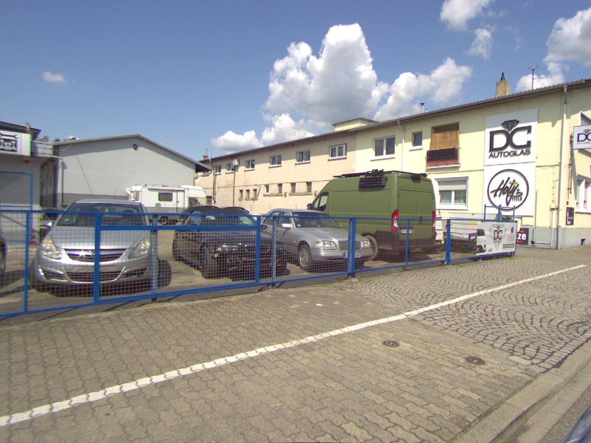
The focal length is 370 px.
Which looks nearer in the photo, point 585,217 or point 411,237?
point 411,237

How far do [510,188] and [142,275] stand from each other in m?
18.1

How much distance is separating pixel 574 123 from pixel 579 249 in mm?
5535

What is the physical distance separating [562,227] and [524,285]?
1152cm

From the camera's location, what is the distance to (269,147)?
3531 centimetres

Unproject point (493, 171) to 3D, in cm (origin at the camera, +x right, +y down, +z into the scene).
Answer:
(1035, -251, 1865)

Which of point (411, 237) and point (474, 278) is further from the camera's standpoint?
point (411, 237)

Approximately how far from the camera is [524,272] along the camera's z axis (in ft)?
30.2

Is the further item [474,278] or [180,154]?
[180,154]

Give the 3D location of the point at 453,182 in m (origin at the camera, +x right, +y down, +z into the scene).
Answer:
(9.11, -2.15, 20.63)

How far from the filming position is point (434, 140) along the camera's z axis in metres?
21.2

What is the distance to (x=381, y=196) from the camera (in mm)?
10361

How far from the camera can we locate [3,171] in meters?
11.6

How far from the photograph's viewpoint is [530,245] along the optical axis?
17.2 meters

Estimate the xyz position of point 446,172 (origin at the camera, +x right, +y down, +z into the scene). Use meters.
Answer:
(8.74, -2.75, 20.74)

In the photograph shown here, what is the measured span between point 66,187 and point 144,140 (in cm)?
705

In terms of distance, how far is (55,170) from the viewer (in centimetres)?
3272

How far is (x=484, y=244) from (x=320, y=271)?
598cm

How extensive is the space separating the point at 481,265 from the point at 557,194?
969 cm

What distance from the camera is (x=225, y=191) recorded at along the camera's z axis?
42.4 m

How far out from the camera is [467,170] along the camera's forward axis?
780 inches

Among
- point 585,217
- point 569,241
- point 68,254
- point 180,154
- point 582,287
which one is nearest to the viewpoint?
point 68,254

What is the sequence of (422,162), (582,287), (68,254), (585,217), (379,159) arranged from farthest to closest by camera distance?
1. (379,159)
2. (422,162)
3. (585,217)
4. (582,287)
5. (68,254)
